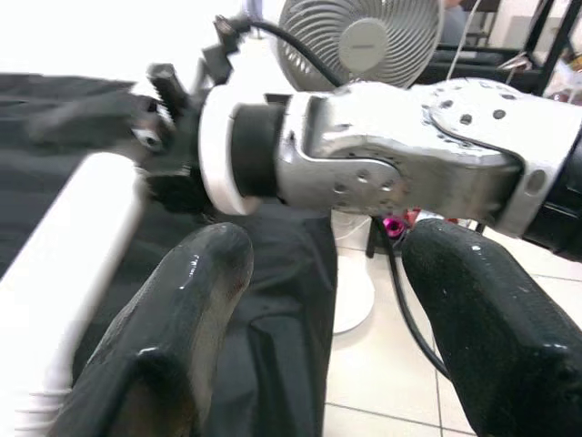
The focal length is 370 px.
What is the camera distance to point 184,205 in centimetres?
17.3

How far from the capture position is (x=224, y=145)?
15.2cm

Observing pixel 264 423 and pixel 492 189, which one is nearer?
pixel 492 189

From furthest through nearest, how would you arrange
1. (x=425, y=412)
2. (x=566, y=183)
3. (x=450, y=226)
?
1. (x=425, y=412)
2. (x=566, y=183)
3. (x=450, y=226)

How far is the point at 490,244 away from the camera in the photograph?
0.07 m

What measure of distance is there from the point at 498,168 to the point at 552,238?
4.2 cm

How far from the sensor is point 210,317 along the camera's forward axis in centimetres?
6.9

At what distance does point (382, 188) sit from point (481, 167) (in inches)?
1.41

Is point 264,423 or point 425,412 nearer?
point 264,423

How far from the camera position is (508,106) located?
13.3 cm

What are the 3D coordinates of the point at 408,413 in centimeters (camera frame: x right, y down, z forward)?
(25.3, 44.0, 81.9)

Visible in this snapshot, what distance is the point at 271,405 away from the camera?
209mm

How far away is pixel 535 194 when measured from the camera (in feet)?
0.43

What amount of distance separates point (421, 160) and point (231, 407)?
159mm

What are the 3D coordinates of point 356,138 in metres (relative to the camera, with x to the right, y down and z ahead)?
(0.023, -0.029, 0.137)

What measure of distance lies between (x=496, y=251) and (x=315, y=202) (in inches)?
3.67

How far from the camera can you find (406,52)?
585mm

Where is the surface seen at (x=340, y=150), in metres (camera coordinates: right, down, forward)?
(0.017, -0.025, 0.142)

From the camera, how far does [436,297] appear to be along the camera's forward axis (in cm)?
8.4

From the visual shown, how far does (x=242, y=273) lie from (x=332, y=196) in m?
0.07

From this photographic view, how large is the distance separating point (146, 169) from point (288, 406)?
6.17 inches

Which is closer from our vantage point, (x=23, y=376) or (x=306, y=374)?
(x=23, y=376)

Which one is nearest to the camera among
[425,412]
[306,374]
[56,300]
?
[56,300]
